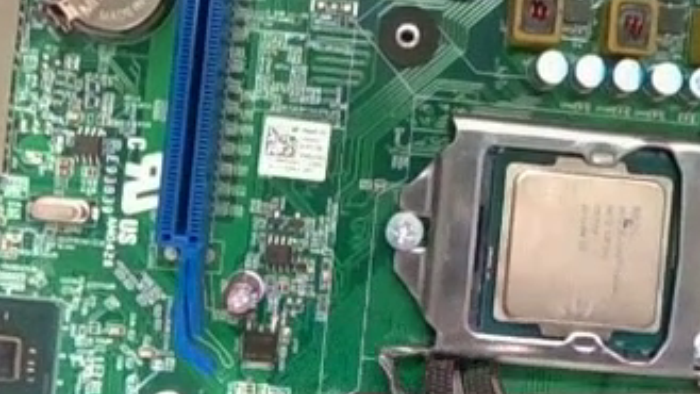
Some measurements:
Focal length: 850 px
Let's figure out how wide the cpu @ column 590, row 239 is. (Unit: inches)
1.2 in

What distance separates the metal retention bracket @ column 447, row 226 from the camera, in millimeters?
162 mm

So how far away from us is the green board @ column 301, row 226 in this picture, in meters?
0.164 m

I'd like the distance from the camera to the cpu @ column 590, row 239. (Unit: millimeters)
161 mm

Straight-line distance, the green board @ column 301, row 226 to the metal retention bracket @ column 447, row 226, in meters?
0.028 m

